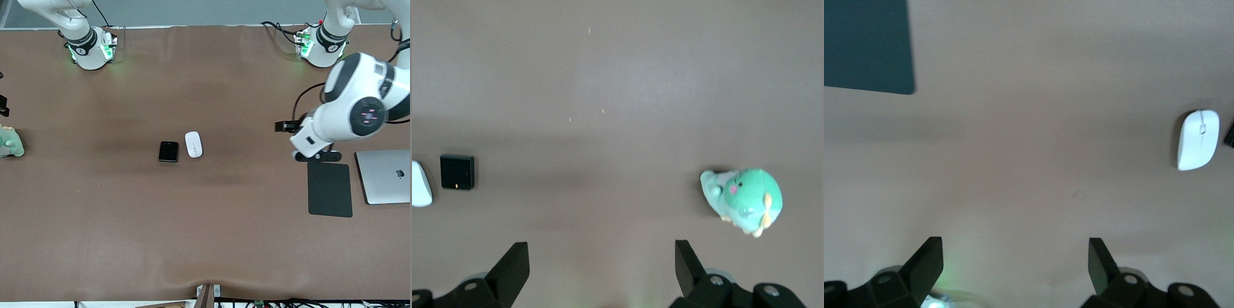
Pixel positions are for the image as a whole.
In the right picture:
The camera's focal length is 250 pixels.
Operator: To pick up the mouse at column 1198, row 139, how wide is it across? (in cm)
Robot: 6.4
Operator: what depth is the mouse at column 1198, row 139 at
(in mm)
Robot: 402
